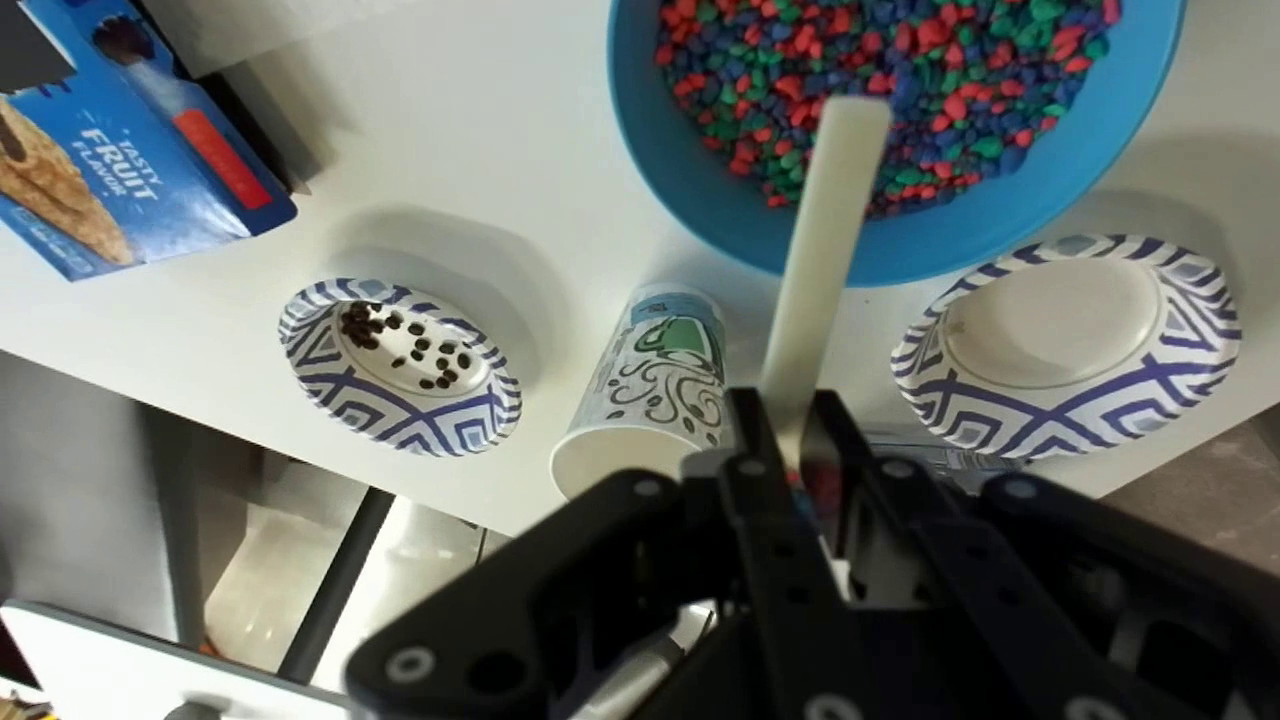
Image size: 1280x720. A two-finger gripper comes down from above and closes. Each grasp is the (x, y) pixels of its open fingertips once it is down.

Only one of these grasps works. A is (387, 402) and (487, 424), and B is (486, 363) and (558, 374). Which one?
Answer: B

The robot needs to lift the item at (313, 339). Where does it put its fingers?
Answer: [[477, 379], [537, 408]]

